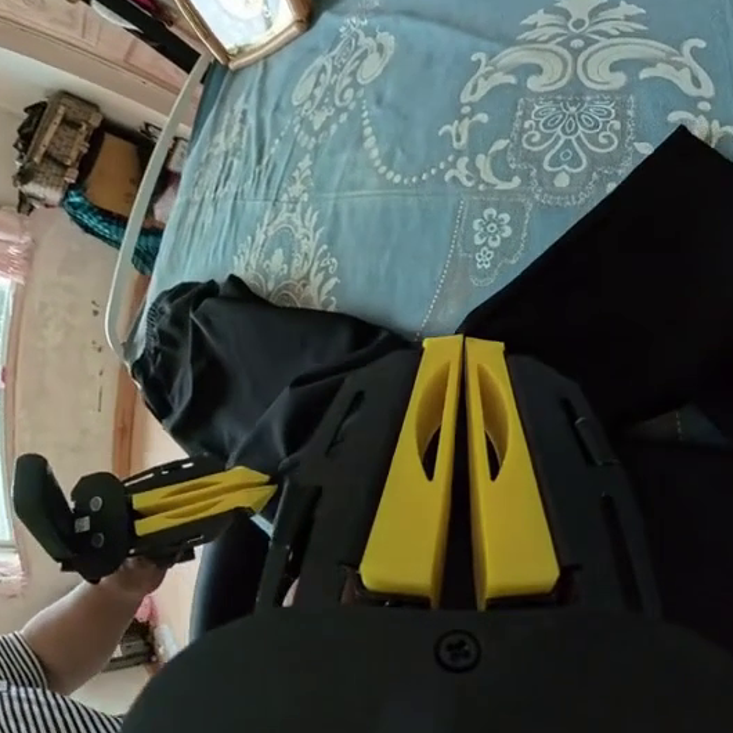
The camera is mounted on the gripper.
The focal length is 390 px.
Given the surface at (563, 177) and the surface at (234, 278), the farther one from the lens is the surface at (234, 278).
